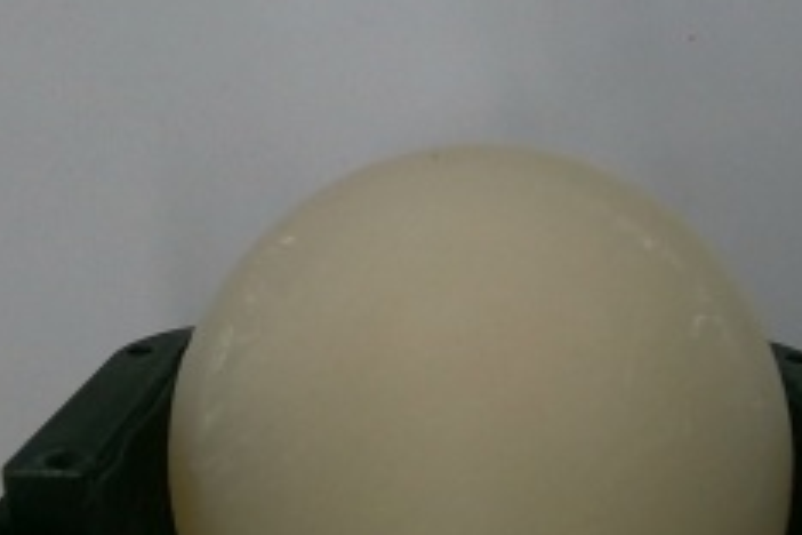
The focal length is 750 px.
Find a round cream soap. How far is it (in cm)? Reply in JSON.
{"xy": [481, 447], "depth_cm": 6.6}
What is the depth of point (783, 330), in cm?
10.6
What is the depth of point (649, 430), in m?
0.067
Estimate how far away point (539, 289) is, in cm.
6.8
